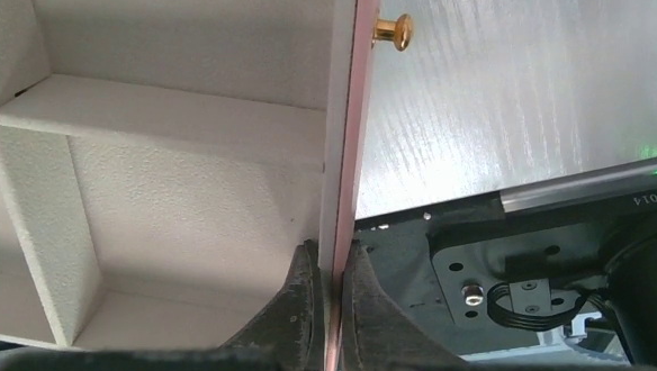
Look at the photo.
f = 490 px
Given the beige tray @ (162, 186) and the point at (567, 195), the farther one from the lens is the point at (567, 195).
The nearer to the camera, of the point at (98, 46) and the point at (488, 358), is the point at (98, 46).
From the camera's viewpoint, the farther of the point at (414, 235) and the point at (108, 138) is the point at (414, 235).
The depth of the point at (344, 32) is 87 mm.
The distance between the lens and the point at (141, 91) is 129 mm.
